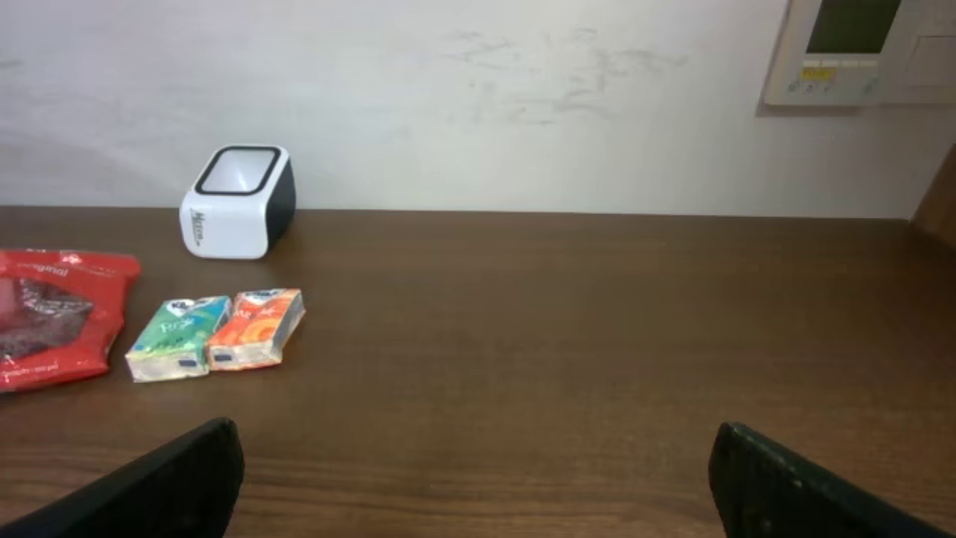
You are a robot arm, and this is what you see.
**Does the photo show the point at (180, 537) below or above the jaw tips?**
below

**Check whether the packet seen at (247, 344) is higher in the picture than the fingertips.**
yes

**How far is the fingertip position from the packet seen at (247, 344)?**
0.304 metres

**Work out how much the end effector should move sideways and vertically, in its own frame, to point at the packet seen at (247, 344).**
left 0.166 metres, down 0.125 metres

